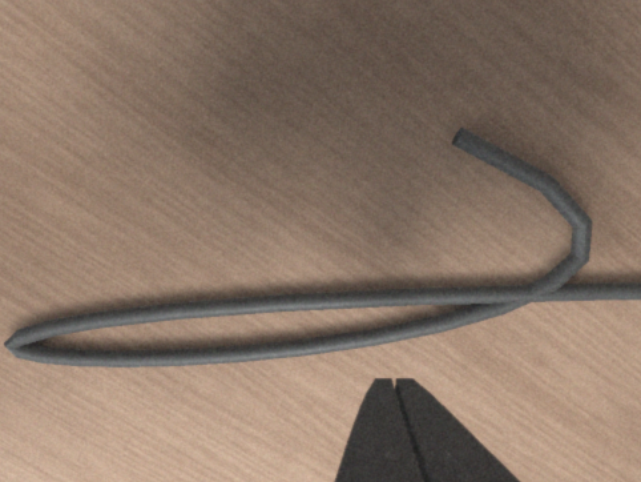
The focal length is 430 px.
measured depth of pixel (317,480):
0.171 meters
measured depth of pixel (298,71):
0.130 meters
measured depth of pixel (490,262):
0.145 meters
measured depth of pixel (15,312):
0.152 meters
measured depth of pixel (204,111):
0.133 meters
measured depth of pixel (115,205):
0.141 meters
